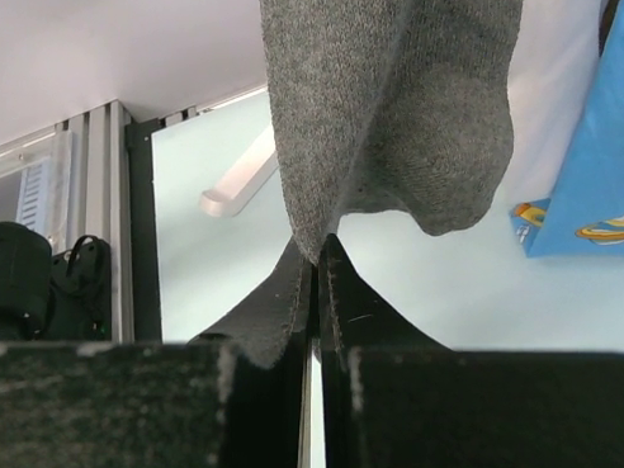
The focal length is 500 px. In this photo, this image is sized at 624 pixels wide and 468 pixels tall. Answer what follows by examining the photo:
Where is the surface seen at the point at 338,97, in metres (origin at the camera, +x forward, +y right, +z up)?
(0.116, 0.006, 0.034)

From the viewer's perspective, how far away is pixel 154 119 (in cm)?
59.5

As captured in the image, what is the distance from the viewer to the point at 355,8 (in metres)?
0.109

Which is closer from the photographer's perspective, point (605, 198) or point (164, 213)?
point (605, 198)

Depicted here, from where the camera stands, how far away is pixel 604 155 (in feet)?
0.839

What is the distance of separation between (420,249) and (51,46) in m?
0.456

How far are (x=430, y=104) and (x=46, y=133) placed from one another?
23.82 inches

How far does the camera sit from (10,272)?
1.173ft

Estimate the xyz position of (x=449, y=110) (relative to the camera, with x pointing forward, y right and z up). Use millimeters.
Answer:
(150, 42, 39)

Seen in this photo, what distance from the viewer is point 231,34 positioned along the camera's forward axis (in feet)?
1.876

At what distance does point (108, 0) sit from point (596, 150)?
0.491m

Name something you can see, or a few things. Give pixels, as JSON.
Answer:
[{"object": "grey sock", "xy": [387, 67]}]

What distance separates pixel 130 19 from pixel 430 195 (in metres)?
0.495

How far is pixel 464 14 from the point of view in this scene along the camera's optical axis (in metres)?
0.137

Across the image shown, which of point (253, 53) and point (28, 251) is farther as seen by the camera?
point (253, 53)

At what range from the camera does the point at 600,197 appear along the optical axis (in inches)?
11.05

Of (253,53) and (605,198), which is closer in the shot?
(605,198)

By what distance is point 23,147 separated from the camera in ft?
2.026
